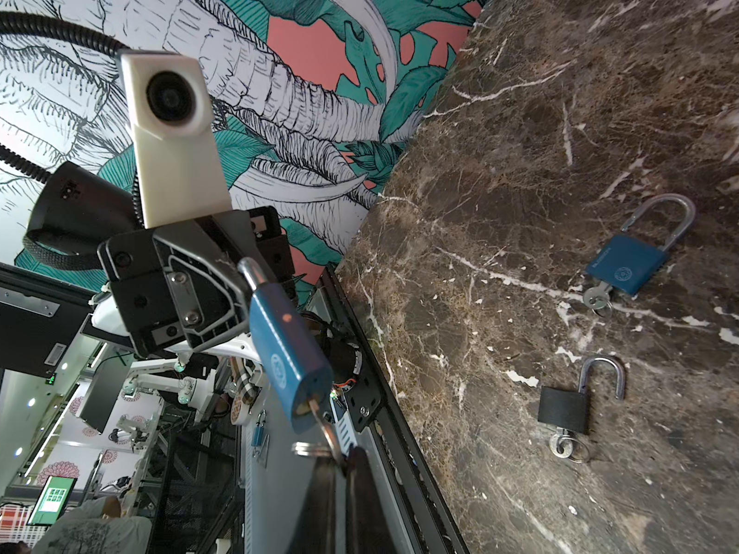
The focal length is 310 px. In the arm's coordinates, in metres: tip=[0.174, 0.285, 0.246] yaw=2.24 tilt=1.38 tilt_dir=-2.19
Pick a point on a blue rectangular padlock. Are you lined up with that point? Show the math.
Blue rectangular padlock: at (628, 260)
Where the gripper would land if lowered vertically: (640, 533)
Error right in the image: about 0.087 m (measured parallel to the ground, though from here the point appears left of the landing spot)
Error up in the image: about 0.148 m
Image right, in the arm's axes = (cos(yaw), sin(yaw)) = (cos(2.24), sin(2.24)) = (-0.620, 0.784)
Image up, in the arm's axes = (-sin(yaw), cos(yaw)) = (-0.784, -0.620)
Move = error right * image right + error up * image up = 0.087 * (-0.620, 0.784) + 0.148 * (-0.784, -0.620) = (-0.170, -0.024) m
Target = tip + move = (0.174, 0.285) + (-0.170, -0.024) = (0.004, 0.261) m
Distance to move = sqrt((-0.170)^2 + (-0.024)^2) = 0.172 m
Lined up (within 0.02 m)? 0.172 >= 0.02, so no
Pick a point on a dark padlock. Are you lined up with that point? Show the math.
Dark padlock: at (564, 406)
Where the gripper would land if lowered vertically: (640, 533)
Error right in the image: about -0.004 m
Error up in the image: about 0.075 m
Image right, in the arm's axes = (cos(yaw), sin(yaw)) = (cos(2.24), sin(2.24)) = (-0.620, 0.784)
Image up, in the arm's axes = (-sin(yaw), cos(yaw)) = (-0.784, -0.620)
Move = error right * image right + error up * image up = -0.004 * (-0.620, 0.784) + 0.075 * (-0.784, -0.620) = (-0.056, -0.050) m
Target = tip + move = (0.174, 0.285) + (-0.056, -0.050) = (0.118, 0.235) m
Distance to move = sqrt((-0.056)^2 + (-0.050)^2) = 0.075 m
Lined up (within 0.02 m)? 0.075 >= 0.02, so no
